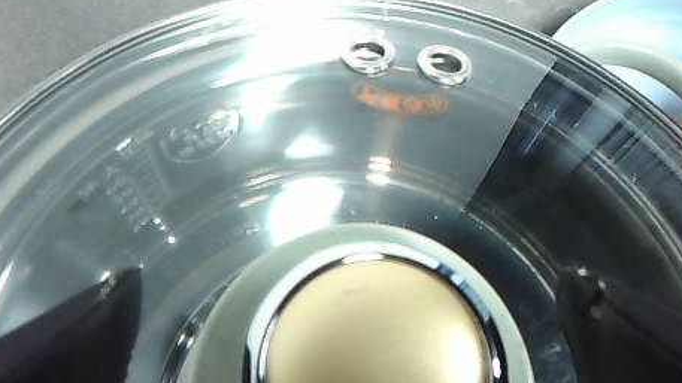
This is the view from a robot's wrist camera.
Split the photo with one vertical cut so the lid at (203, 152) and the handle land in different parts: is the handle in the right or left part?
Right
If you average the pixel positions of the lid and the handle, is the result to the right or left of the lid?
Right
